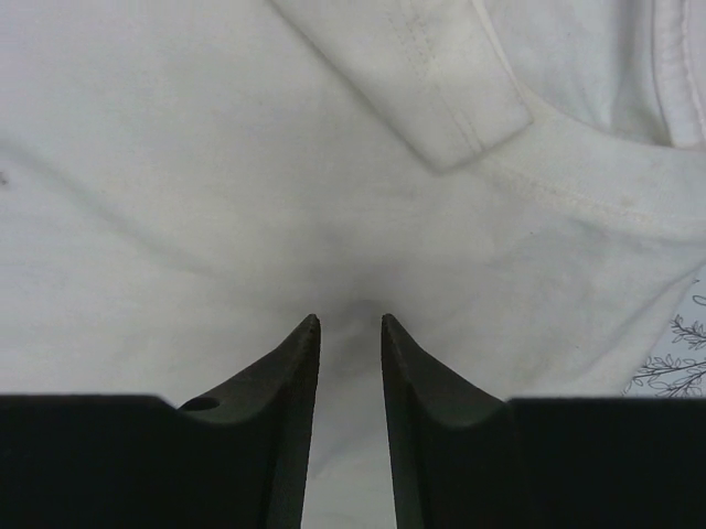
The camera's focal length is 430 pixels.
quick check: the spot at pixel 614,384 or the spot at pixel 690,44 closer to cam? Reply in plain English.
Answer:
That's the spot at pixel 690,44.
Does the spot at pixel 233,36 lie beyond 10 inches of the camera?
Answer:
no
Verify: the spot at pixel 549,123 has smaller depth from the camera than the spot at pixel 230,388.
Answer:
no
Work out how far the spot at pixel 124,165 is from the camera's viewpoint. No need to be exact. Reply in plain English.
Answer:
I'd say 6 inches.
